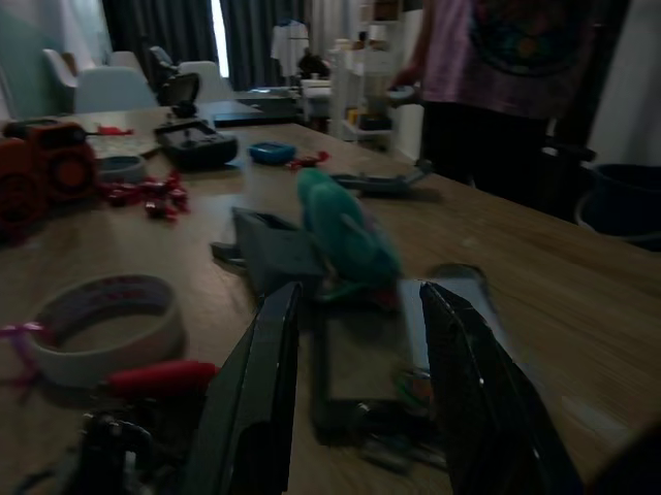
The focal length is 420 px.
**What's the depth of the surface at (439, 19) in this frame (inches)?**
36.2 in

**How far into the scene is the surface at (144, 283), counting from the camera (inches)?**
10.9 in

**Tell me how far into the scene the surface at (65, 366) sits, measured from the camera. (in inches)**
8.4 in

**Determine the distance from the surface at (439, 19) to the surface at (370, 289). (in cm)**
86.4 cm

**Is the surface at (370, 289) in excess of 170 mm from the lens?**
Yes

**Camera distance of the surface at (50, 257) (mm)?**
349 mm

